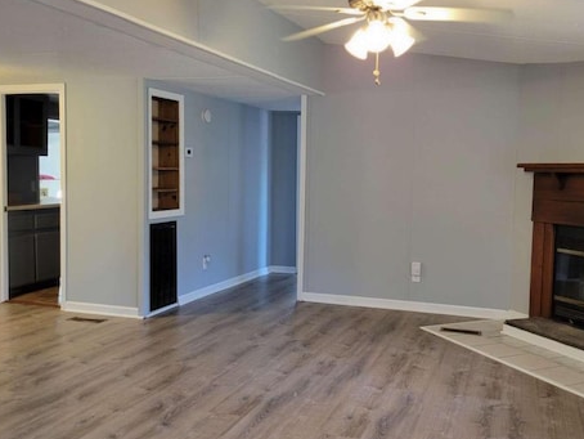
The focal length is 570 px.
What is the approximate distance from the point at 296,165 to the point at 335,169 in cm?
172

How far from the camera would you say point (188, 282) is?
5893mm

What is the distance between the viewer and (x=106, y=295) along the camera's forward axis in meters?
5.39

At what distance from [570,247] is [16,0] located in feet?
14.4

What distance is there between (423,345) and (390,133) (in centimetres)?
218

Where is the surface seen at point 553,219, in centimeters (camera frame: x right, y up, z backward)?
(227, 0, -477)

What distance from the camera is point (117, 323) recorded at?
5075 mm

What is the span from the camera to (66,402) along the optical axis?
11.2 ft

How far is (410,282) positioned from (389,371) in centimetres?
180

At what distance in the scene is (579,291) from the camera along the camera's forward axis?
184 inches

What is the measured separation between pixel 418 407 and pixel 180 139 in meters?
3.45

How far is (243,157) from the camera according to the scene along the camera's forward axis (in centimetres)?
681

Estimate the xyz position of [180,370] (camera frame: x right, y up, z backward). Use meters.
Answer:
(-0.76, -1.03, -3.95)

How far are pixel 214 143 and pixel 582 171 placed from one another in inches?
144

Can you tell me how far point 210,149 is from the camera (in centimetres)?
609

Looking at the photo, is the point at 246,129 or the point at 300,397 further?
the point at 246,129

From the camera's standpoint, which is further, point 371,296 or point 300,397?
point 371,296

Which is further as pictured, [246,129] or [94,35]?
[246,129]

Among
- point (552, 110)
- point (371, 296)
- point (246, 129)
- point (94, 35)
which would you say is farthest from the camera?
point (246, 129)

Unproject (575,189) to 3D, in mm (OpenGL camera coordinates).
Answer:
(2350, 245, -4541)

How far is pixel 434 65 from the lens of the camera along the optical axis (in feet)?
17.6

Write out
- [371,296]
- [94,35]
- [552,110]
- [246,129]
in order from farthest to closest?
[246,129] → [371,296] → [552,110] → [94,35]

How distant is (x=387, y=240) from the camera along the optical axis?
5681 millimetres
